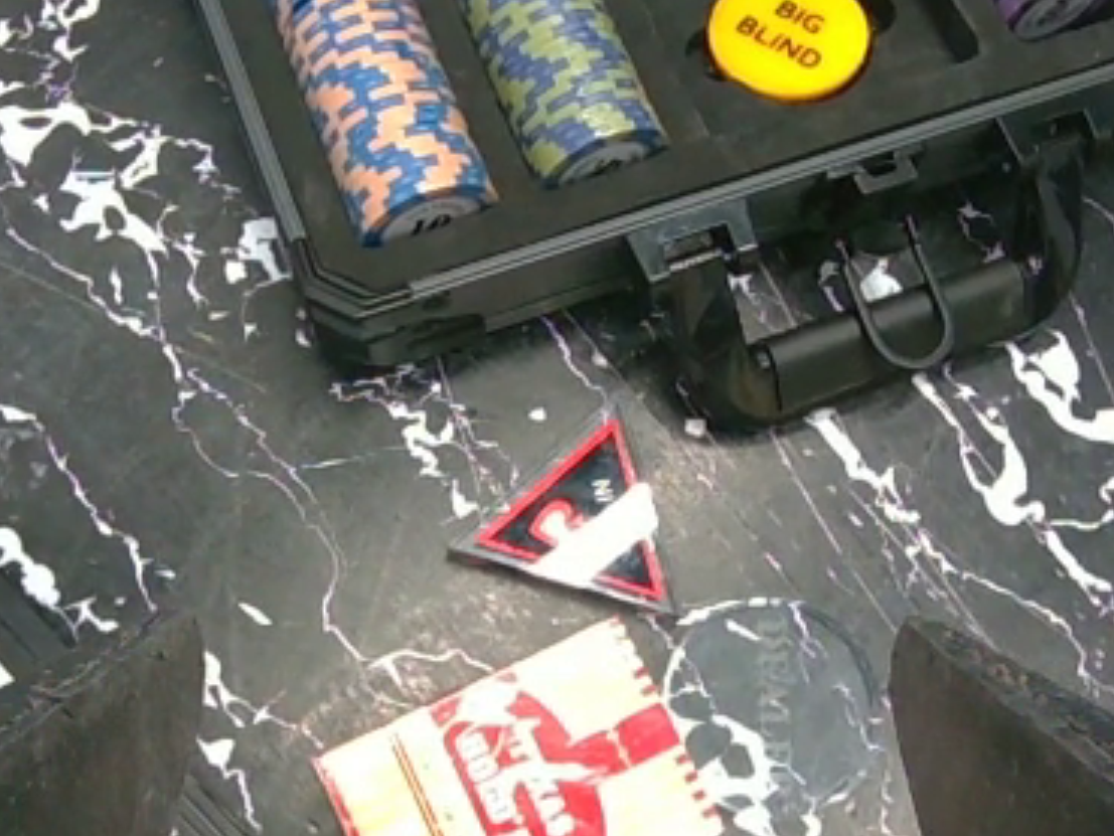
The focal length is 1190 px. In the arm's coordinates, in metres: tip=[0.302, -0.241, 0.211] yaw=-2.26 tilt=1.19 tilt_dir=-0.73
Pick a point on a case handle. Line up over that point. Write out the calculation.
Case handle: pixel (747, 384)
Spot straight below the gripper: (477, 772)
Gap right in the image ≈ 0.076 m
Gap up in the image ≈ 0.113 m
Image right, in the arm's axes = (cos(yaw), sin(yaw)) = (cos(-2.26), sin(-2.26)) = (-0.636, -0.772)
Image up, in the arm's axes = (-sin(yaw), cos(yaw)) = (0.772, -0.636)
Move = gap right * image right + gap up * image up = 0.076 * (-0.636, -0.772) + 0.113 * (0.772, -0.636) = (0.039, -0.131) m
New position = tip + move = (0.302, -0.241) + (0.039, -0.131) = (0.341, -0.372) m
Length of the move = sqrt(0.039^2 + (-0.131)^2) = 0.137 m
Already lined up (within 0.02 m)? 0.137 >= 0.02, so no
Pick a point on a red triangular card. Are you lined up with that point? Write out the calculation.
Red triangular card: pixel (578, 523)
Spot straight below the gripper: (477, 772)
Gap right in the image ≈ 0.028 m
Gap up in the image ≈ 0.073 m
Image right, in the arm's axes = (cos(yaw), sin(yaw)) = (cos(-2.26), sin(-2.26)) = (-0.636, -0.772)
Image up, in the arm's axes = (-sin(yaw), cos(yaw)) = (0.772, -0.636)
Move = gap right * image right + gap up * image up = 0.028 * (-0.636, -0.772) + 0.073 * (0.772, -0.636) = (0.039, -0.068) m
New position = tip + move = (0.302, -0.241) + (0.039, -0.068) = (0.341, -0.309) m
Length of the move = sqrt(0.039^2 + (-0.068)^2) = 0.078 m
Lined up (within 0.02 m)? 0.078 >= 0.02, so no
